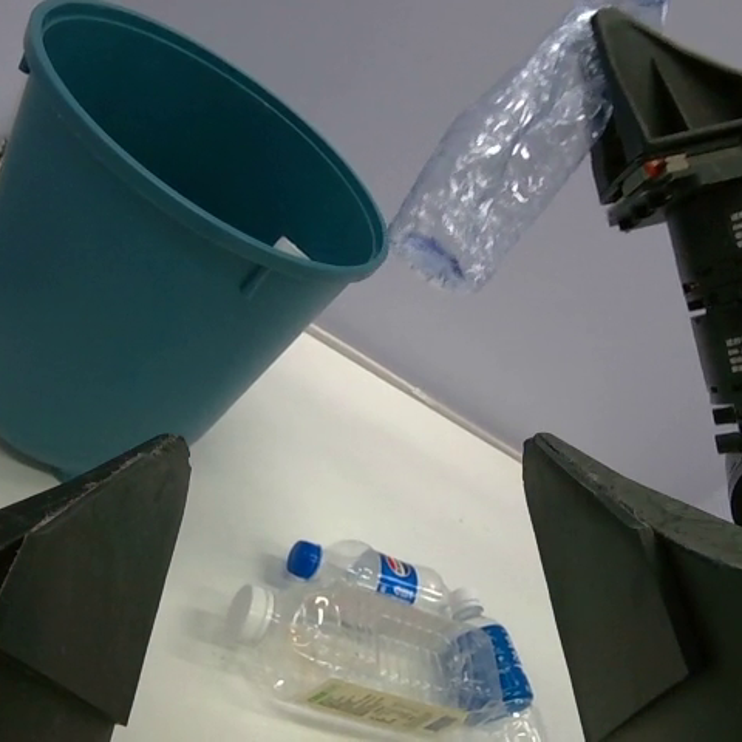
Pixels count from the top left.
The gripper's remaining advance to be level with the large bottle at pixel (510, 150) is 185 mm.
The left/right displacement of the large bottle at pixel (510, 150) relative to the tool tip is 69 mm to the right.
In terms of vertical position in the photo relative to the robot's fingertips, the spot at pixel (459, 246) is further up.
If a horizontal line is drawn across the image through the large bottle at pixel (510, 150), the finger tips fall below it.
